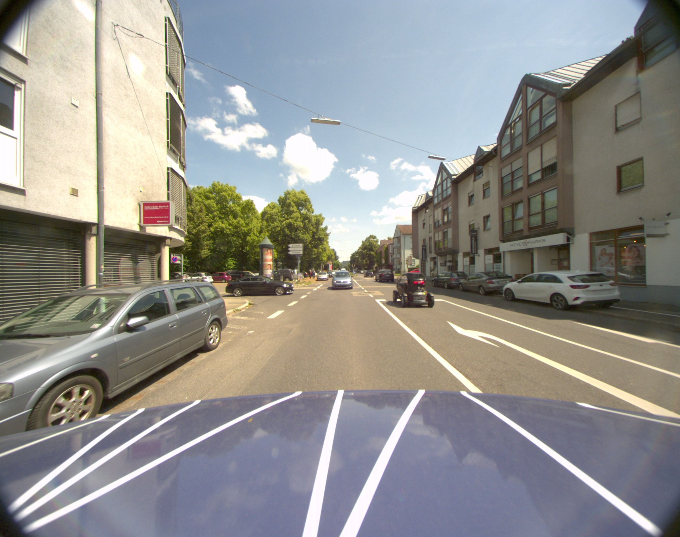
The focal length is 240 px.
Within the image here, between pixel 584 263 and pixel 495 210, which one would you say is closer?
pixel 584 263

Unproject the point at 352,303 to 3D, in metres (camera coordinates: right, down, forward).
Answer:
(0.60, 1.71, 12.52)

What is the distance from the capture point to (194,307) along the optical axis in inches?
186

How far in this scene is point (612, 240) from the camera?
12.3 metres

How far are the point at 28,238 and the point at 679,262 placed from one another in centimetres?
1990

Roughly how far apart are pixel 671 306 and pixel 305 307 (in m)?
14.5

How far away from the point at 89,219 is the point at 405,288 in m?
10.2

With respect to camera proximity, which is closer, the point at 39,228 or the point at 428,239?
the point at 39,228

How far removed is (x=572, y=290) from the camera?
8695 millimetres

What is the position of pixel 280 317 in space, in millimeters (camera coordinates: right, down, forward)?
(-2269, 1738, 8867)

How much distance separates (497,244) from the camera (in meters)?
19.0

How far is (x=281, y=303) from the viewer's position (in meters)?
12.7

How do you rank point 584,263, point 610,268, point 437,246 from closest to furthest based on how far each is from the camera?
point 610,268 → point 584,263 → point 437,246

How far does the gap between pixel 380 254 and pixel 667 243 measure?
68513 millimetres

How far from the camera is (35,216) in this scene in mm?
5121

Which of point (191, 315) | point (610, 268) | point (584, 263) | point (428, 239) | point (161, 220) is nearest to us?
point (191, 315)

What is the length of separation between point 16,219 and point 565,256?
23420 millimetres

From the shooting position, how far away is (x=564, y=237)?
1306 centimetres

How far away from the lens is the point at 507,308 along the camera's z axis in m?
10.8

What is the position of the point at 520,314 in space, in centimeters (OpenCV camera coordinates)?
(684, 166, 913)

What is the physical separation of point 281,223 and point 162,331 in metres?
33.1

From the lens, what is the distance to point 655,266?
9.60m

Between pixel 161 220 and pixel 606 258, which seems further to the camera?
pixel 606 258
